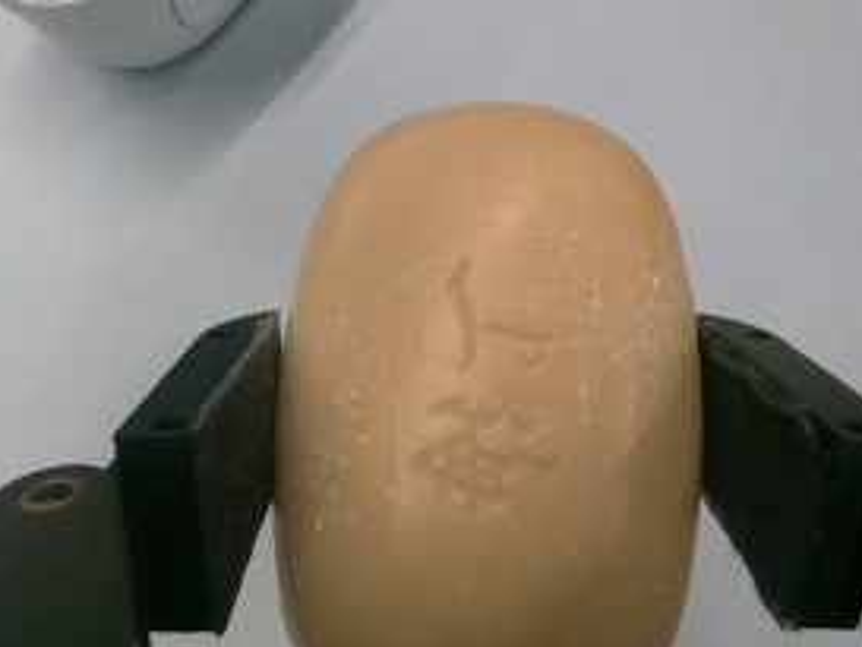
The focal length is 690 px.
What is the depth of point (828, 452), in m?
0.07
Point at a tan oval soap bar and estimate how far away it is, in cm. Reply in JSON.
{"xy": [487, 408], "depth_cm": 7.7}
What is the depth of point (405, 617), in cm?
7.6
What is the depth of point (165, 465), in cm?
6.9
